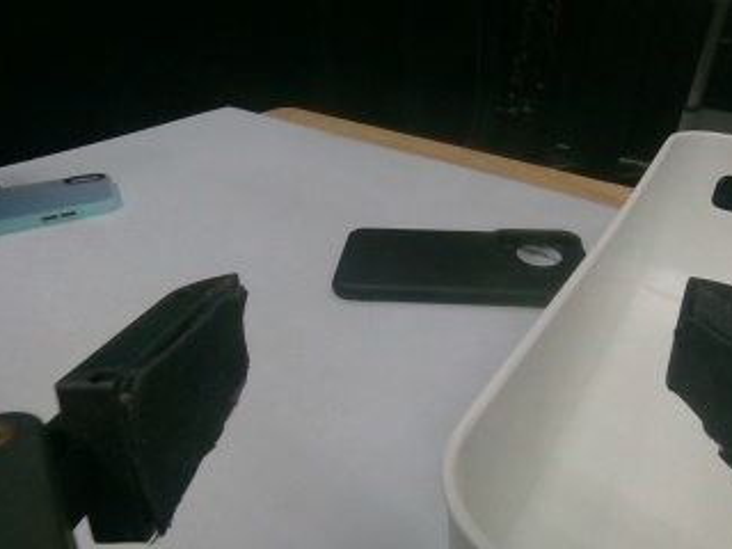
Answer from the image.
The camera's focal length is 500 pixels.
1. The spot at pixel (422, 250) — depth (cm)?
Approximately 33 centimetres.
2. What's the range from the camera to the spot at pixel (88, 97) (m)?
Approximately 1.09 metres.
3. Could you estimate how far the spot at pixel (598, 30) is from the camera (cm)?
Approximately 159 centimetres.
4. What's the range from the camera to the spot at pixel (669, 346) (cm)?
Approximately 25 centimetres.
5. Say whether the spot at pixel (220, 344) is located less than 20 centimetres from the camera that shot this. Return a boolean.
True
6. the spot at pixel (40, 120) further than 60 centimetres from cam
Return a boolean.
True
